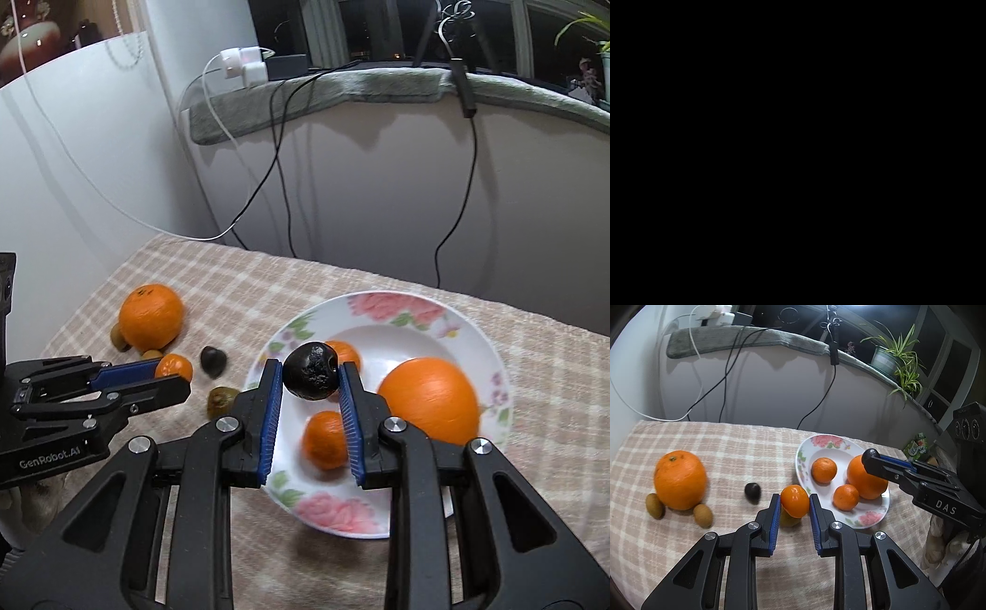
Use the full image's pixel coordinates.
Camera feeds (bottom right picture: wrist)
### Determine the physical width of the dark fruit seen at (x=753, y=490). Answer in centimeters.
Best guess: 2.0 cm.

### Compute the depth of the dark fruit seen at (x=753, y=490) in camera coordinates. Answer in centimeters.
Approximately 16.5 cm.

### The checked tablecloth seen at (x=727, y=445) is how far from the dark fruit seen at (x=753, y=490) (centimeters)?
The distance is about 10.3 cm.

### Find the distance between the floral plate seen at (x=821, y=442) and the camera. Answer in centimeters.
That's 25.7 cm.

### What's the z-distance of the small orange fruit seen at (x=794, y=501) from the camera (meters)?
It's 0.111 m away.

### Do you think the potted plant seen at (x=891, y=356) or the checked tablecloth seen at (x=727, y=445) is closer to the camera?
Going with the checked tablecloth.

